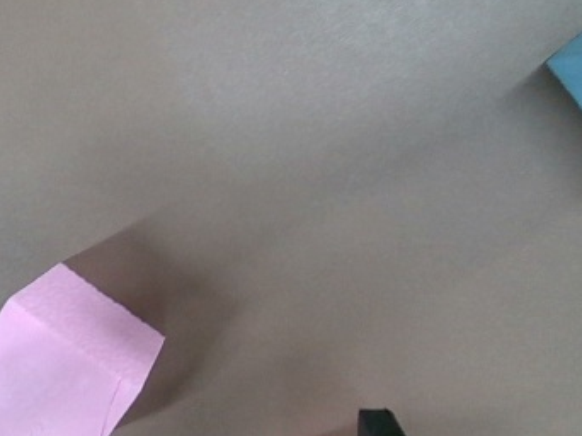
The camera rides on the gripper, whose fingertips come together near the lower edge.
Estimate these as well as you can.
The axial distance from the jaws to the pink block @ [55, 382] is 8.1 centimeters.
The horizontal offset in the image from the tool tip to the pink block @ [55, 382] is 4.6 centimeters to the left.
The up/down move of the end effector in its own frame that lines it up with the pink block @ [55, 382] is 2.4 centimeters down.
